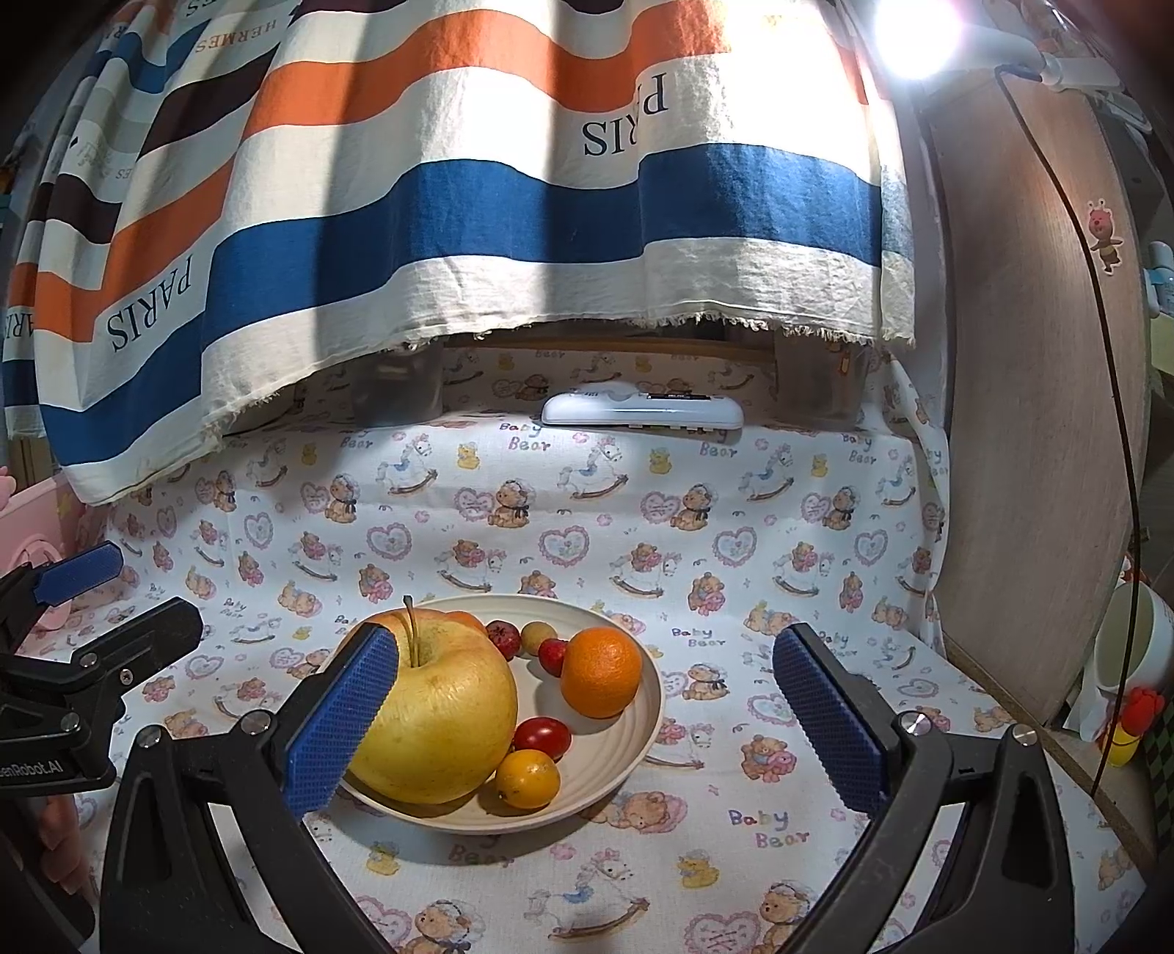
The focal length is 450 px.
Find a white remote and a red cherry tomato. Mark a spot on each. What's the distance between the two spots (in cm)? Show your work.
White remote: pixel (642, 410), depth ≈ 29.8 cm
Red cherry tomato: pixel (541, 736), depth ≈ 18.8 cm
Difference in the image plane ≈ 17.9 cm
Depth difference = 29.8 - 18.8 = 11.0 cm
Total distance = √(difference in the image plane² + depth difference²) = √(17.9² + 11.0²) = 21.0 cm
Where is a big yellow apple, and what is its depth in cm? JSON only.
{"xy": [439, 720], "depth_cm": 14.4}
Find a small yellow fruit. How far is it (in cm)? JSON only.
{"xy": [527, 778], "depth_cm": 15.9}
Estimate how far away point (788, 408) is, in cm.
34.4
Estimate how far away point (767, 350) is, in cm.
42.8
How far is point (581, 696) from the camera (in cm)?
21.2
